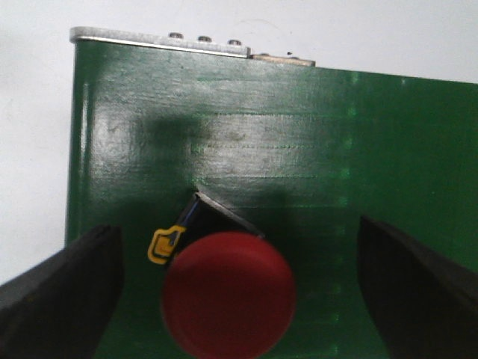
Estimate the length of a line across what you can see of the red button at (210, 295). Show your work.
Actual size ≈ 4.6 cm
Edge pixels: (162, 295), (295, 295)
Size in pixels = 295 − 162 = 133 px
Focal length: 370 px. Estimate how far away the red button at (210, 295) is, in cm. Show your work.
Depth = focal length × actual size / size in pixels = 370 × 4.6 / 133 = 12.8 cm
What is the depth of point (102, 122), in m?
0.165
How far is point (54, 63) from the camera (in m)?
0.225
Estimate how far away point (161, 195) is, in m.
0.171
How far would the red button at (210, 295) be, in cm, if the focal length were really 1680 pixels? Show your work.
Depth = focal length × actual size / size in pixels = 1680 × 4.6 / 133 = 58.1 cm
